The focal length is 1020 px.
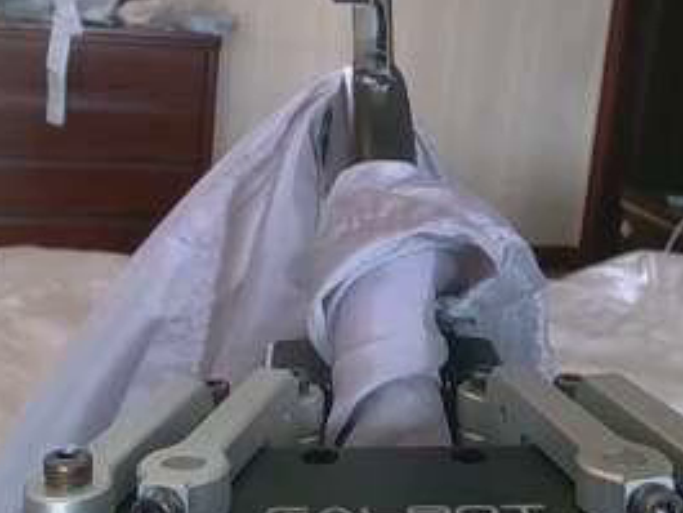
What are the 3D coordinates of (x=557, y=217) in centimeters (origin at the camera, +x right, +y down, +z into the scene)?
(86.8, -16.1, 411.7)

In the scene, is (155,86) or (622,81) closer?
(155,86)

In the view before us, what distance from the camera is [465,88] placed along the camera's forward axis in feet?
12.645

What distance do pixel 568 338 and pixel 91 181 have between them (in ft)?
6.207

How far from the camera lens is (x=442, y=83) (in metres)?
3.825

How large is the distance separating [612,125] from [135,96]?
1894 millimetres

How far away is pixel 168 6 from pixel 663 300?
185.7 cm

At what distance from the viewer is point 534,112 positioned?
3.959 meters

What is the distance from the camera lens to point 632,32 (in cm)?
383.0

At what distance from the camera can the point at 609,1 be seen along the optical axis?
12.791 ft

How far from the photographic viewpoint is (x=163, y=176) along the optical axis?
123.95 inches

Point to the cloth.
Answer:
(380, 271)

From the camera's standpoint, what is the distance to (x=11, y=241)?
121.19 inches

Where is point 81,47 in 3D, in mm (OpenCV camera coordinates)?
(-777, -622, 2961)

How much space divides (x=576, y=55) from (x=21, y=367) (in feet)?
10.197

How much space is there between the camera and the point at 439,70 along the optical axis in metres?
3.807
